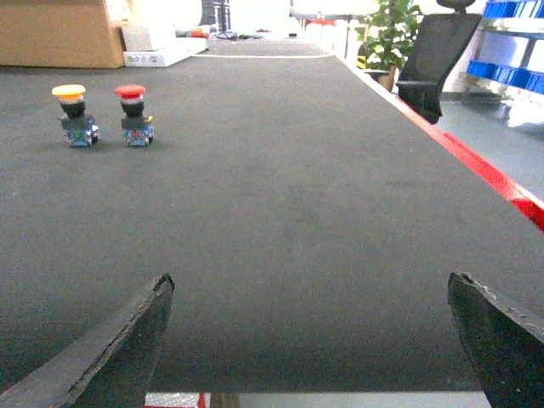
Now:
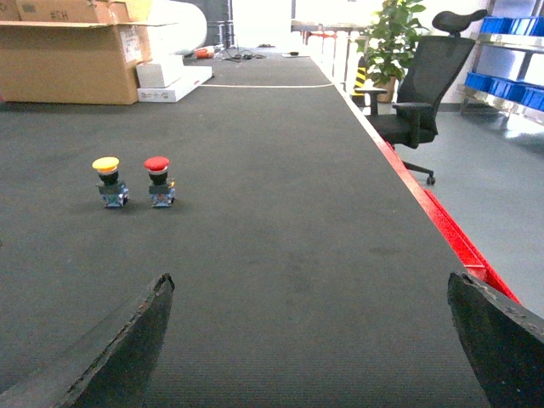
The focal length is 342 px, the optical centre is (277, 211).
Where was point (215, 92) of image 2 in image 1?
[208, 60]
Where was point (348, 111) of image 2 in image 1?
[352, 74]
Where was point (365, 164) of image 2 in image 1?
[373, 114]
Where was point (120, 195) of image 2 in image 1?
[87, 132]
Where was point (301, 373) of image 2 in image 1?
[306, 311]
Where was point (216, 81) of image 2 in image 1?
[210, 52]
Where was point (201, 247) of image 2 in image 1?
[181, 181]
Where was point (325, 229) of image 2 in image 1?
[332, 165]
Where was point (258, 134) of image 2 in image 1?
[253, 90]
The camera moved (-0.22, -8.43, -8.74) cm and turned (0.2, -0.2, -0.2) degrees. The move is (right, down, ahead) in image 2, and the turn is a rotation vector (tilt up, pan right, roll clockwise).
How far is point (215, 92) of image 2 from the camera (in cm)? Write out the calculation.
Match in image 1: (208, 60)
Lens distortion: small
Corrected for the turn = (208, 60) rotated by (-0.2, 0.2, 0.2) degrees = (210, 61)
Parallax in y = 61 - 92 = -31 px
Pixels from centre = 61 - 211 = -150 px
Depth = (focal length * move down - pixels from centre * move ahead) / parallax = (342 * (-8.43) - (-150) * (-8.74)) / (-31) = (-2883.06 - 1311) / (-31) = -4194.06 / (-31) = 135.3 cm
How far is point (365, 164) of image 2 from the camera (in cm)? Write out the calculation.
Match in image 1: (373, 114)
Lens distortion: small
Corrected for the turn = (373, 114) rotated by (-0.2, 0.2, 0.2) degrees = (375, 116)
Parallax in y = 116 - 164 = -48 px
Pixels from centre = 116 - 211 = -95 px
Depth = (focal length * move down - pixels from centre * move ahead) / parallax = (342 * (-8.43) - (-95) * (-8.74)) / (-48) = (-2883.06 - 830.3) / (-48) = -3713.36 / (-48) = 77.4 cm
